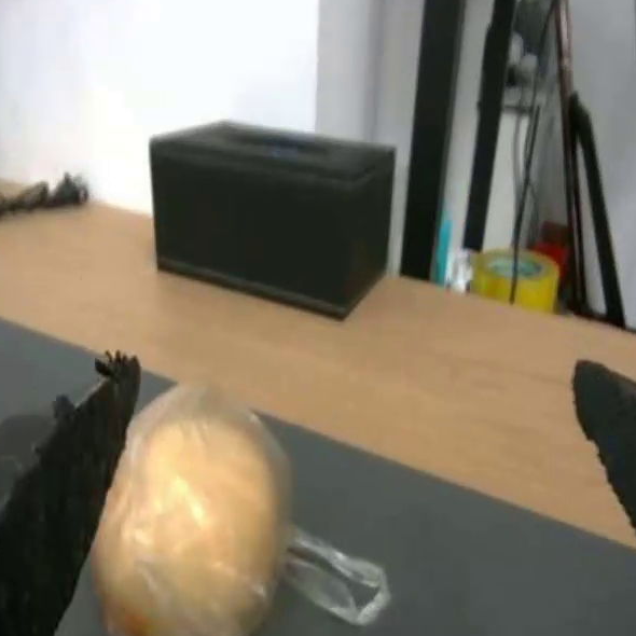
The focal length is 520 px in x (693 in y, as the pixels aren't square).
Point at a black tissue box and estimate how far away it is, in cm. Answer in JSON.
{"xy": [277, 215], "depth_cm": 44.4}
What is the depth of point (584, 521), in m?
0.287
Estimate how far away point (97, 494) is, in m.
0.104
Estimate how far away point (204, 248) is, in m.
0.489
